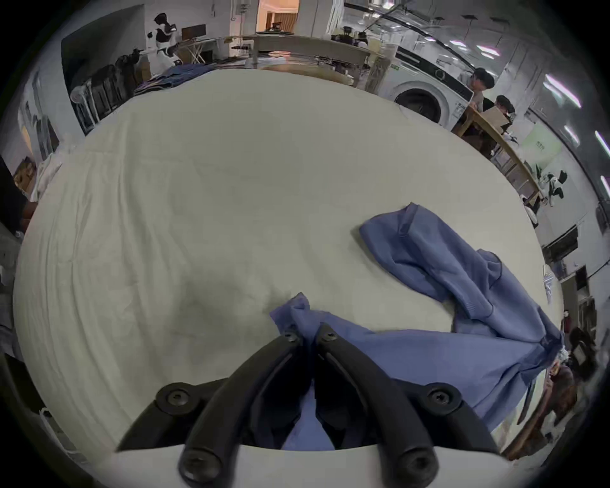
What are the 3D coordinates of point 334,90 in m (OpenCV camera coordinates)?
(0.088, -0.470, 0.416)

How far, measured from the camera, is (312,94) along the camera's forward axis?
357mm

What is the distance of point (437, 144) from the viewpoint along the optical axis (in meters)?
0.377

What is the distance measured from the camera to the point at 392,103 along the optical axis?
1.600 feet

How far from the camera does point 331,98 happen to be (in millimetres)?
363

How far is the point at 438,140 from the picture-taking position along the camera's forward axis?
0.402 metres

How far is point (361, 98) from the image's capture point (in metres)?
0.419

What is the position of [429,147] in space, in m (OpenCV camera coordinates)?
(0.313, -0.246, 0.343)

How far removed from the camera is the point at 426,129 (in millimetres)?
424

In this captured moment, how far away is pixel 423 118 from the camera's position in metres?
0.493

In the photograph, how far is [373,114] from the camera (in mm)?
357

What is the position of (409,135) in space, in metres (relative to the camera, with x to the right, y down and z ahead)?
(0.252, -0.264, 0.341)
